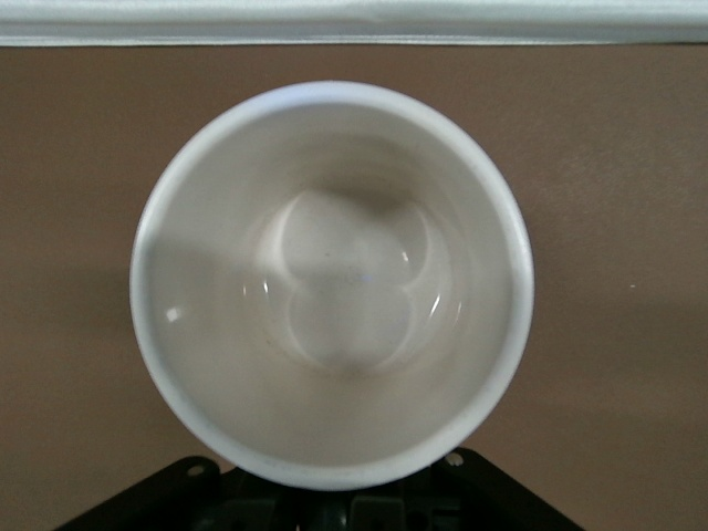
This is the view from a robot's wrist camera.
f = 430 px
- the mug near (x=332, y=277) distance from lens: 187 mm
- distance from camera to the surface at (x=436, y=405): 111 mm
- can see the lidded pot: no
